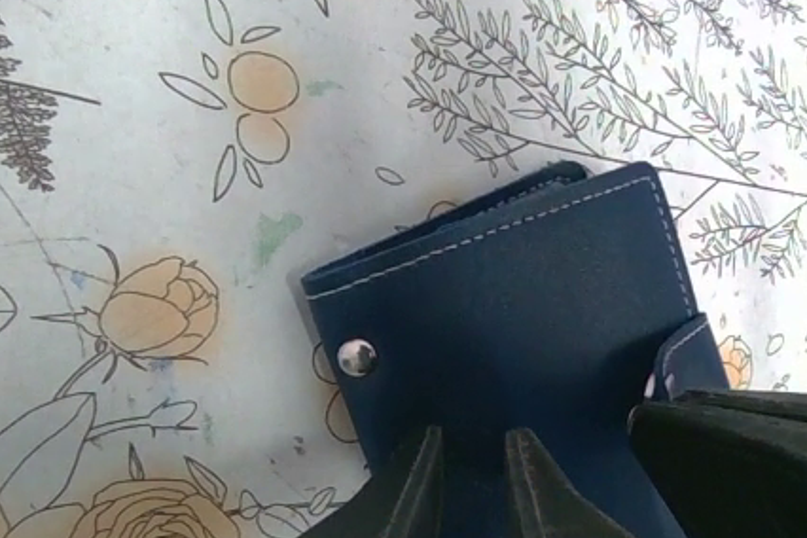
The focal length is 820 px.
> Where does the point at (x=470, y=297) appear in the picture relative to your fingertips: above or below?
In the picture, the point at (x=470, y=297) is above the fingertips.
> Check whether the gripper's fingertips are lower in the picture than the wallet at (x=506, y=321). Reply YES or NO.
YES.
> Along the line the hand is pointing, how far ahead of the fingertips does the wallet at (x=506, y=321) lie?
Around 2.0 cm to go.
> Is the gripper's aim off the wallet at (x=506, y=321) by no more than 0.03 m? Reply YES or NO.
YES.
